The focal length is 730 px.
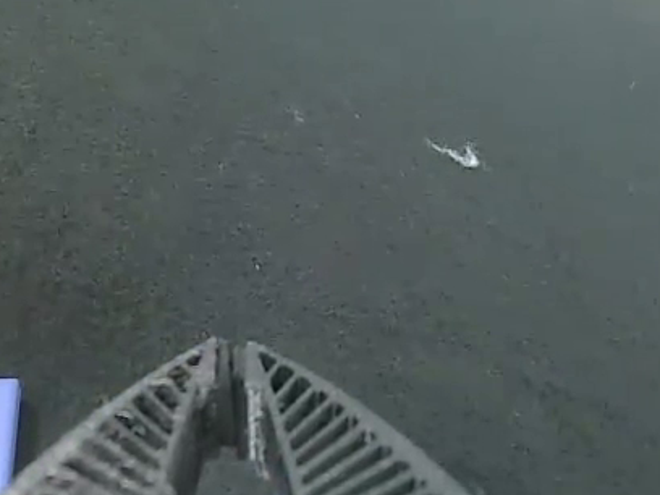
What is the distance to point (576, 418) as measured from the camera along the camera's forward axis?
227 millimetres

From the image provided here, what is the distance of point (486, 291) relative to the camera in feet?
0.824

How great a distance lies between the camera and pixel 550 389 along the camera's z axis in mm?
232

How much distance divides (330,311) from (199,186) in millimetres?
65

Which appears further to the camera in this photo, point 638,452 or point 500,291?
point 500,291

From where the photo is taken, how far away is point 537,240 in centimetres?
27.3

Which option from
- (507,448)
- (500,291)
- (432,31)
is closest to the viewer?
(507,448)

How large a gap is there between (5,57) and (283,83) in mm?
108

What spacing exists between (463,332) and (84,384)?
0.384 ft

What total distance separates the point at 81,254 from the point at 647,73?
0.278 m

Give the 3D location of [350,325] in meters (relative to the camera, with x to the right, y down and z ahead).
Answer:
(0.006, 0.025, 0.230)

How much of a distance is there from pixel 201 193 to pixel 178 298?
0.146 feet

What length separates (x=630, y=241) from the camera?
0.926 ft

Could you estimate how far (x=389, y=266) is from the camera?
0.249 meters

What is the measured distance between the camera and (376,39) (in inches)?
13.10

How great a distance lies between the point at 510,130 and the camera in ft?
1.020

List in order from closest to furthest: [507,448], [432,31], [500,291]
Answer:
[507,448] → [500,291] → [432,31]

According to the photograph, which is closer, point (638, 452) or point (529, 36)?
point (638, 452)

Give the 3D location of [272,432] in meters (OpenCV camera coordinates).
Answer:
(-0.009, 0.028, 0.109)

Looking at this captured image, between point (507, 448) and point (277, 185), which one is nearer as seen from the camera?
point (507, 448)

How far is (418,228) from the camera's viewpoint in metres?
0.263

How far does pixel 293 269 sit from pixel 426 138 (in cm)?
9.1

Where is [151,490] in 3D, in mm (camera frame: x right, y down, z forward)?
(-22, 31, 92)
